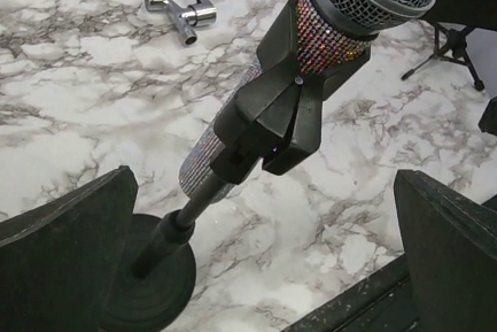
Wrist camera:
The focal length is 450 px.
Q1. Quick one: lateral offset from the jaws to the stand at pixel x=152, y=285 (metres)? Roughly is fine. Answer in JSON. Use signs: + is right.
A1. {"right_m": -0.11}

Q2. Do you know how far the fingertips are from the black clip at pixel x=284, y=90 (metres)? Roughly is fine. Answer in JSON.
A2. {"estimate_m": 0.04}

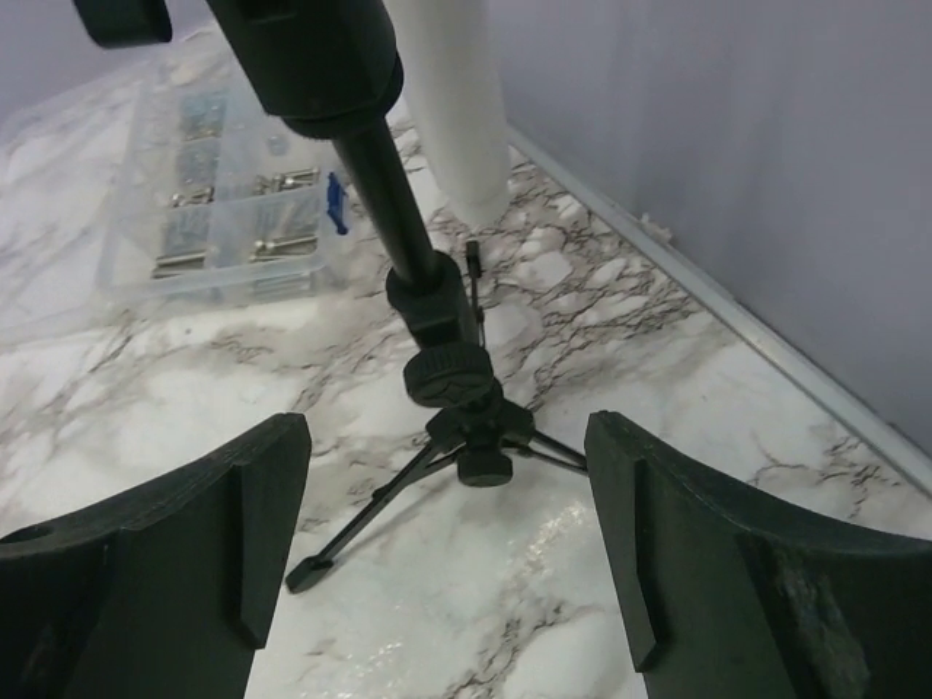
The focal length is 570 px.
Q3. Do you know how far the fingertips are from the tripod stand at pixel x=437, y=313 (metres)? Roughly is fine. Answer in JSON.
A3. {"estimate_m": 0.03}

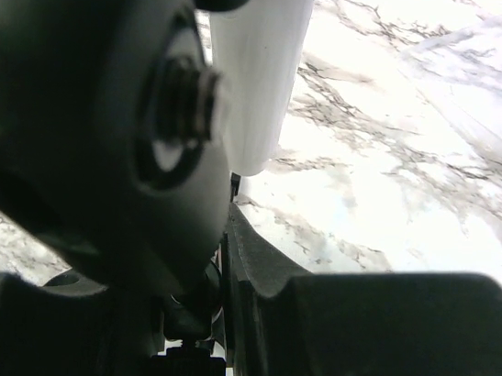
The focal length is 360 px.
Q4. Do you know how far the fingertips are from the black mount at pixel x=98, y=107 (metres)? Roughly is fine. Answer in JSON.
A4. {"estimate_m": 0.11}

